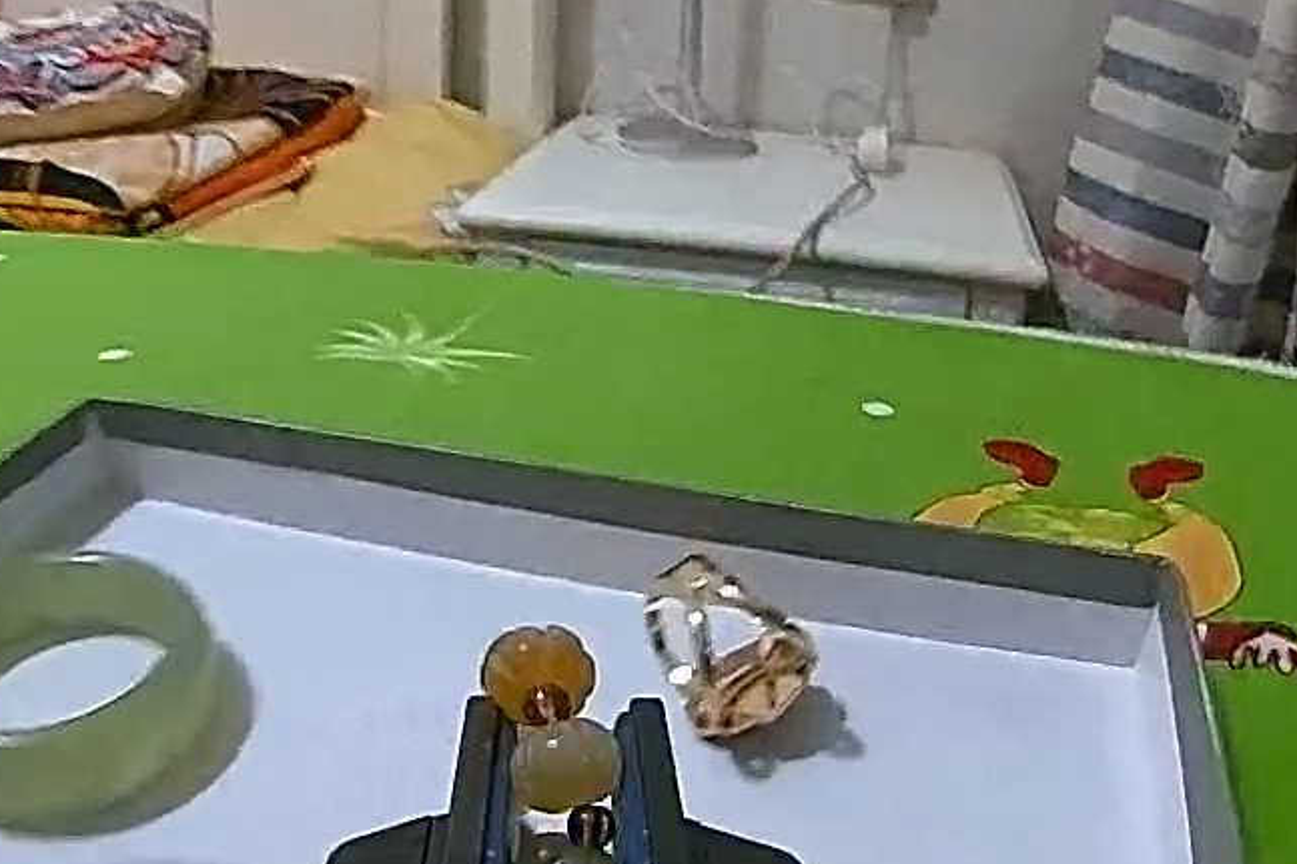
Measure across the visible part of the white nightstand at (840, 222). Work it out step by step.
Real size ≈ 51.7 cm
Edge pixels: (487, 186), (1035, 242)
Size in pixels = √((1035 - 487)² + (242 - 186)²) = 551 px
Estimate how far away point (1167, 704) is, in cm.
24.1
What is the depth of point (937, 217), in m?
1.107
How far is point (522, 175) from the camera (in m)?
1.207
